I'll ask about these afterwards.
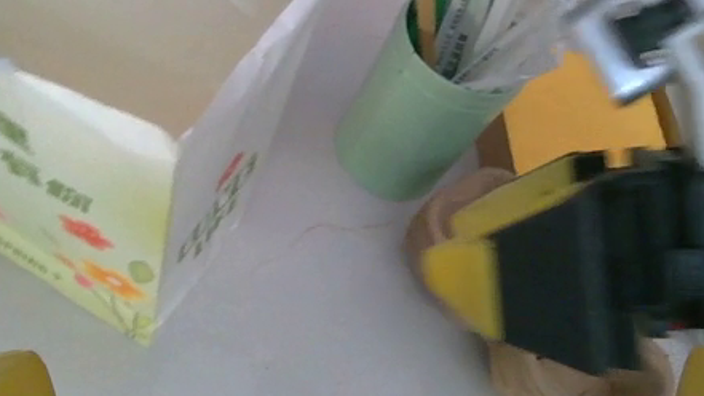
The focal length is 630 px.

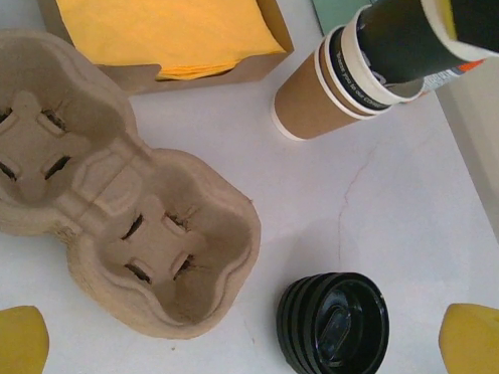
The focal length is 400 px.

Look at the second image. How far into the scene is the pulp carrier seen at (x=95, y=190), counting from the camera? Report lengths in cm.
It's about 22.5 centimeters away.
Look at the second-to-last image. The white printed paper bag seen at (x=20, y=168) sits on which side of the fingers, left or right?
I'm going with left.
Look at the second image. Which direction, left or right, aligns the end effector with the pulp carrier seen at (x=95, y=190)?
Confirmed: left.
